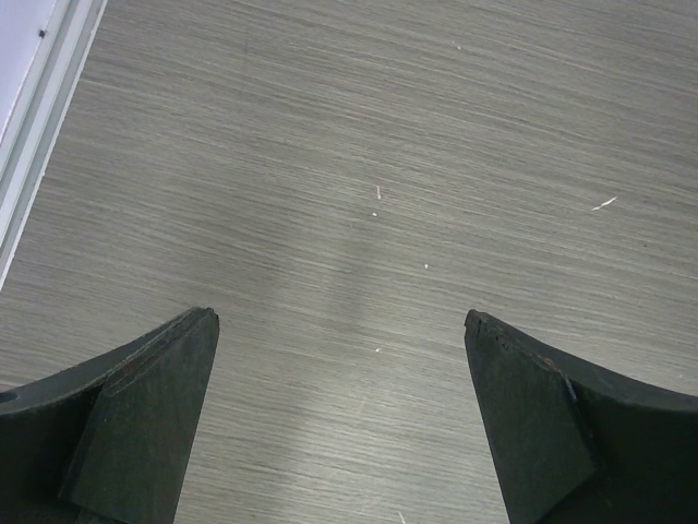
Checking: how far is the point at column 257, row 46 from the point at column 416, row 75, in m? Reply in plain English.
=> It comes to 0.129m.
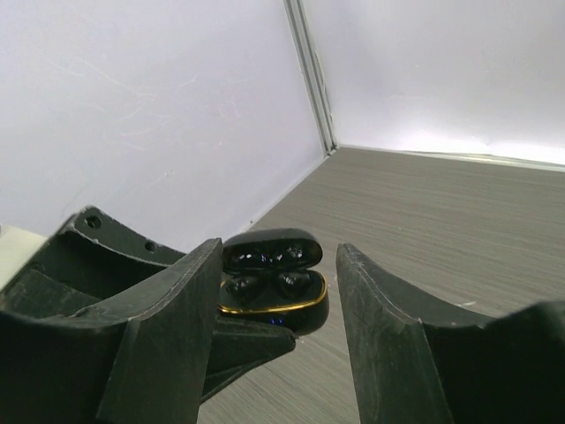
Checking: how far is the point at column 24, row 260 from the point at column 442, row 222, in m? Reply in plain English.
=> It comes to 0.561m.
